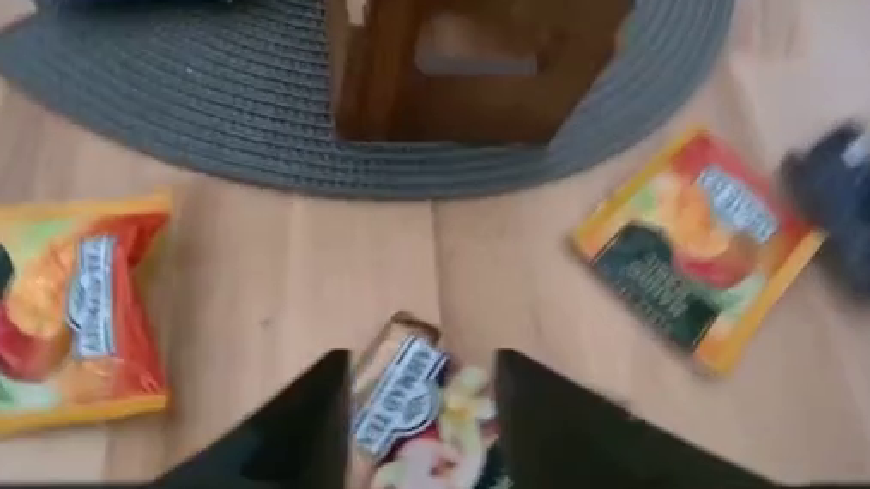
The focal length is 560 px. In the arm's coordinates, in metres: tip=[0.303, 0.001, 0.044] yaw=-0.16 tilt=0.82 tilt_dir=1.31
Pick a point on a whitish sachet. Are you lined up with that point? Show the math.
Whitish sachet: pixel (422, 431)
Going straight down, the gripper lands at: (392, 431)
Gap right in the image ≈ 0.009 m
Gap up in the image ≈ 0.000 m
Image right, in the arm's axes = (cos(yaw), sin(yaw)) = (cos(-0.16), sin(-0.16)) = (0.987, -0.159)
Image up, in the arm's axes = (-sin(yaw), cos(yaw)) = (0.159, 0.987)
Move = gap right × image right + gap up × image up = 0.009 × (0.987, -0.159) + 0.000 × (0.159, 0.987) = (0.009, -0.001) m
Goal = tip + move = (0.303, 0.001) + (0.009, -0.001) = (0.312, 0.000) m
Length of the move = √(0.009² + (-0.001)²) = 0.009 m
Lined up (within 0.02 m)? 0.009 < 0.02, so yes
